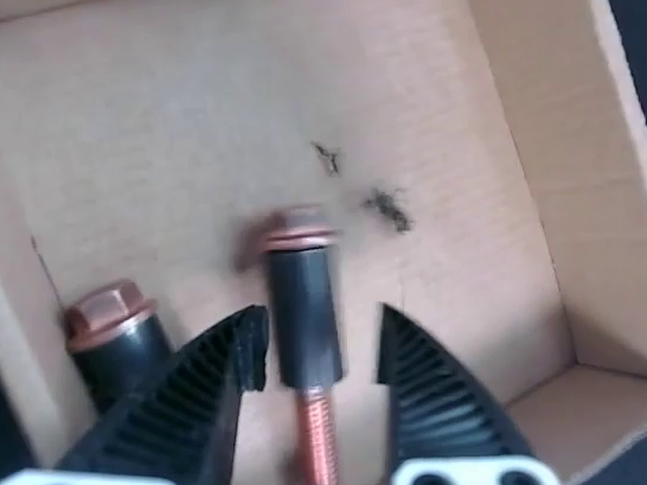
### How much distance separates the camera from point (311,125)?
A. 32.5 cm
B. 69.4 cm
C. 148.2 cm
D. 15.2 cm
D

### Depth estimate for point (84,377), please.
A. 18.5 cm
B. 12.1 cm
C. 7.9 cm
B

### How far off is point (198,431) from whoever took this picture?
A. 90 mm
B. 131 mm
A

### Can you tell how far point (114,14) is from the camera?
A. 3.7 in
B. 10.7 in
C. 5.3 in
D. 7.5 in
C

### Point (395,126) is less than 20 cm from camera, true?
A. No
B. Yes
B

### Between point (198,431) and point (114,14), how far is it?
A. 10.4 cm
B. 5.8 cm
A

